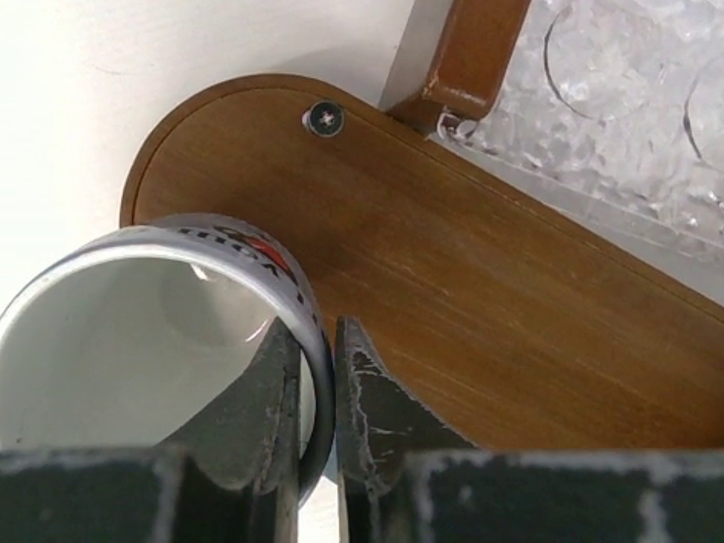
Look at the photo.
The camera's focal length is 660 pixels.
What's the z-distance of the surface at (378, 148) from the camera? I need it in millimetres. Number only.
217
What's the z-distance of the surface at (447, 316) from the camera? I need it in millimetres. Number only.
229
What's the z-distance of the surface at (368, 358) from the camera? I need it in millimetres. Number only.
117
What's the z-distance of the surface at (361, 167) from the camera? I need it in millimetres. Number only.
217
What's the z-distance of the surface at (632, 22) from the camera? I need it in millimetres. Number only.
185
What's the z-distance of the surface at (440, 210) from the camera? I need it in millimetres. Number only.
223
